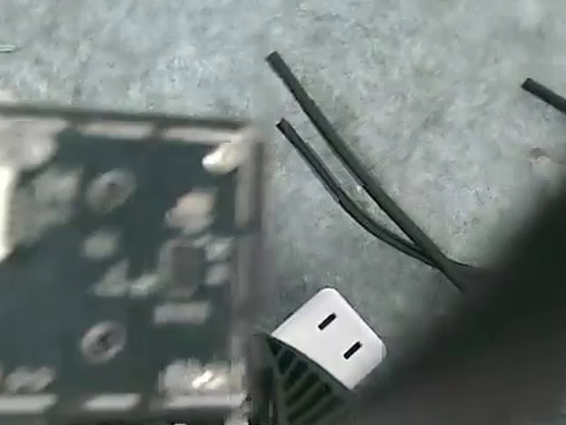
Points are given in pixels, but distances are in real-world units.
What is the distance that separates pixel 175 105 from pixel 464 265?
124mm

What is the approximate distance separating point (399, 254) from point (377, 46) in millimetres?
83

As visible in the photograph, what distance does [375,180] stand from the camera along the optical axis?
229mm

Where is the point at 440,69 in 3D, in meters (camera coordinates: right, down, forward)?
(0.060, -0.055, 0.242)

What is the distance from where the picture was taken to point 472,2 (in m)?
0.250

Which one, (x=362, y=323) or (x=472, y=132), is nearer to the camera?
(x=362, y=323)

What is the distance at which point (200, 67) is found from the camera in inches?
9.55

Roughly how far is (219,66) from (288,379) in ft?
0.520

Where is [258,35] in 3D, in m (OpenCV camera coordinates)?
(-0.010, -0.070, 0.245)

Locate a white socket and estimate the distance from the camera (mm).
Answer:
[327,331], 206 mm

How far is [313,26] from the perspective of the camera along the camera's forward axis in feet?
0.806

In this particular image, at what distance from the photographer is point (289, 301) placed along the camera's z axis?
216mm

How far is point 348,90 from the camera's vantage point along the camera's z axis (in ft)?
0.783

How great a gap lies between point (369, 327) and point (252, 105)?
0.311 ft

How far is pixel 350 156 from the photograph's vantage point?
0.231 meters

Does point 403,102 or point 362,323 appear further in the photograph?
point 403,102

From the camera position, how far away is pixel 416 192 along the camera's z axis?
22.8 cm

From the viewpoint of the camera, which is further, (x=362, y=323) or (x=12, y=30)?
(x=12, y=30)

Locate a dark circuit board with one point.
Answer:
(98,264)
